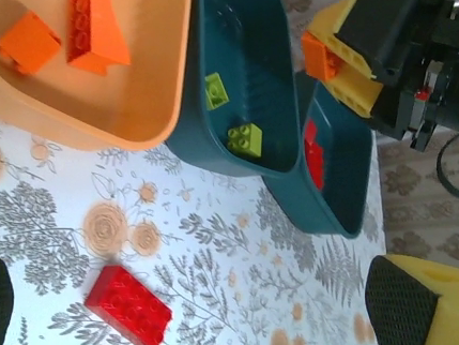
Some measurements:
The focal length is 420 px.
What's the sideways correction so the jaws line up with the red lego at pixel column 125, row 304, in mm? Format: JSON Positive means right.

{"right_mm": -41}

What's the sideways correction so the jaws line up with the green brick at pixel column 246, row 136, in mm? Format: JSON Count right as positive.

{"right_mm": 67}

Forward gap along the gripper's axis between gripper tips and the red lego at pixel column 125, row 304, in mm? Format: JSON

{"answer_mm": 138}

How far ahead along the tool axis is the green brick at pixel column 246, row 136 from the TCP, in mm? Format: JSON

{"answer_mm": 321}

